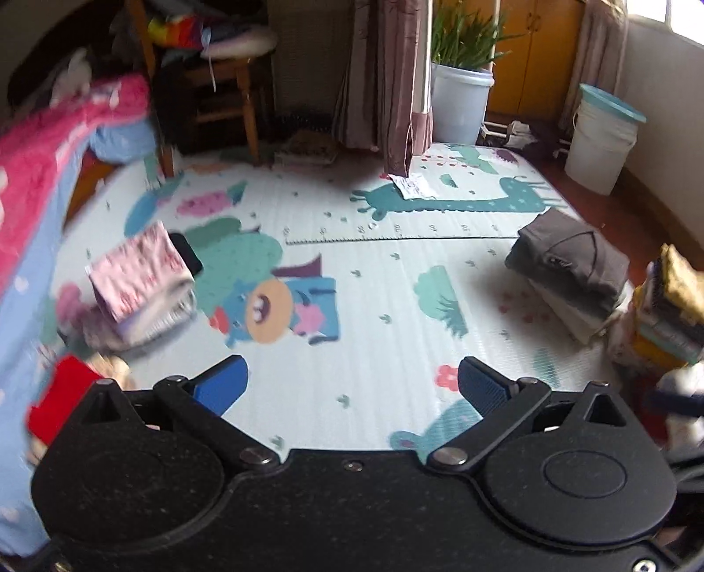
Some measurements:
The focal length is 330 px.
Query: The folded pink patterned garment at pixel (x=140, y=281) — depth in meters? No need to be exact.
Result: 0.46m.
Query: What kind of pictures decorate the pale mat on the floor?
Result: Cartoon animals and plants
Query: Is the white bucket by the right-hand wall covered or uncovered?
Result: It is covered with a blue lid.
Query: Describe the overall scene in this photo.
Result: A black two-fingered gripper with blue pads faces a room with a pale mat spread over the floor. Stacks of folded clothes sit to the left and right, and a bed with pink and blue bedding is along the left side. A wooden chair, a curtain, a potted plant and a bucket are further back.
